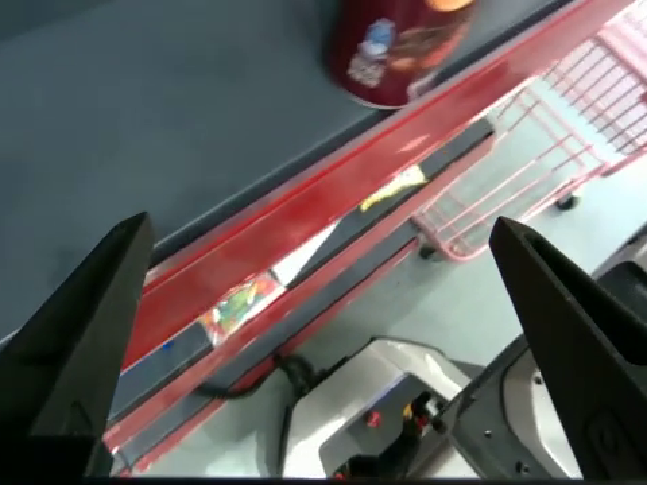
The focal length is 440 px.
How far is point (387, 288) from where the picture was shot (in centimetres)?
127.4

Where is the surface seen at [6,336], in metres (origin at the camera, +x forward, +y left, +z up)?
(0.161, 0.122, -0.036)

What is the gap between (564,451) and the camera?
1.138 feet

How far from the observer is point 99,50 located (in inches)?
8.78

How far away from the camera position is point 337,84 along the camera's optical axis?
0.797ft

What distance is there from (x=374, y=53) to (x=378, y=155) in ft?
0.179

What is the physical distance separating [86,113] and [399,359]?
0.868m

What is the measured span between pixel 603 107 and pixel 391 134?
0.695 meters

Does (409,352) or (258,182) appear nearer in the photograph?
(258,182)

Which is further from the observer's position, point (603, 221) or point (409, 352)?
point (603, 221)

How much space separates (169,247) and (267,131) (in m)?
0.078

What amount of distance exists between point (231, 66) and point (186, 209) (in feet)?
0.293

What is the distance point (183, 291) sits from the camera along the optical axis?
0.195m

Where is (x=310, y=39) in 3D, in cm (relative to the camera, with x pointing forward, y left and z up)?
(25.6, 0.8, 11.6)

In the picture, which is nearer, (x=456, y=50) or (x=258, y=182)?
(x=258, y=182)

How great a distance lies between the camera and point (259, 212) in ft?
0.678

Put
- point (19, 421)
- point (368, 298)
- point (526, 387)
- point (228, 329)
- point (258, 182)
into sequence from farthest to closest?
1. point (368, 298)
2. point (228, 329)
3. point (526, 387)
4. point (258, 182)
5. point (19, 421)

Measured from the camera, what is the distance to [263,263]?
0.226 meters

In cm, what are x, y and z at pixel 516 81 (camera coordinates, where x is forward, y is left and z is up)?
(32.5, -13.6, 11.3)

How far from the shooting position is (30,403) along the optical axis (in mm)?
65

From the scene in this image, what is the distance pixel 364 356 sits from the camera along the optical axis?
0.956 meters

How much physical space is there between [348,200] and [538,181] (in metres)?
1.369

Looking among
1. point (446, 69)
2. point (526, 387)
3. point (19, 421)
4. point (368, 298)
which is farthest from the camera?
point (368, 298)
